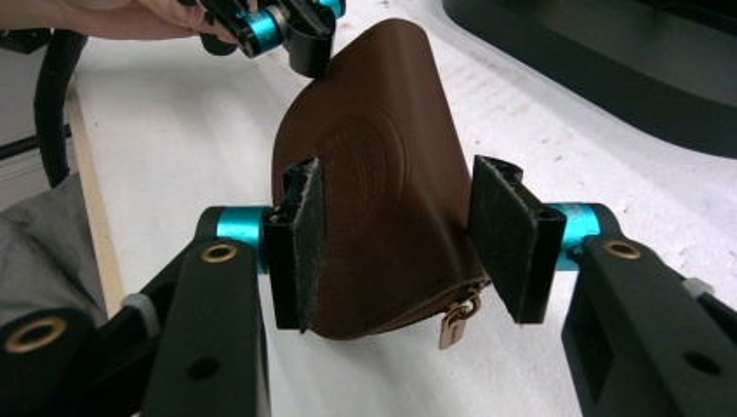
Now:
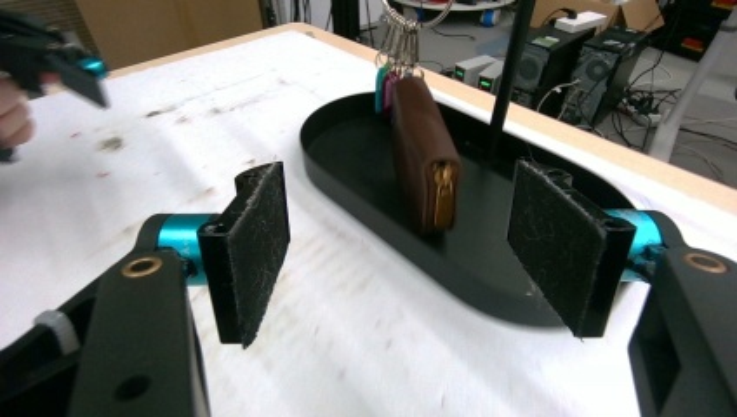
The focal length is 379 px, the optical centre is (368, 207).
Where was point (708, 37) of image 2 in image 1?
out of view
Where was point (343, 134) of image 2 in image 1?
out of view
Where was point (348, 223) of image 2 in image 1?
[499, 55]
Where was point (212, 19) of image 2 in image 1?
out of view
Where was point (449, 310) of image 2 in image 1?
[626, 135]
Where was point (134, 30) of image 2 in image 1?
out of view
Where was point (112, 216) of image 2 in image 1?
hidden
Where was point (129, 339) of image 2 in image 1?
on the gripper
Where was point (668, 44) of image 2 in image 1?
out of view
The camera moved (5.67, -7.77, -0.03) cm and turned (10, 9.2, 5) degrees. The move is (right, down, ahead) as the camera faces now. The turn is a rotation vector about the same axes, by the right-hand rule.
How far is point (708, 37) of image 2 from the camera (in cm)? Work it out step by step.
In image 1: out of view, so can't triangulate
Estimated depth ~ 199.0 cm
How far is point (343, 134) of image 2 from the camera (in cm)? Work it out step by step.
In image 1: out of view, so can't triangulate
Estimated depth ~ 39.0 cm
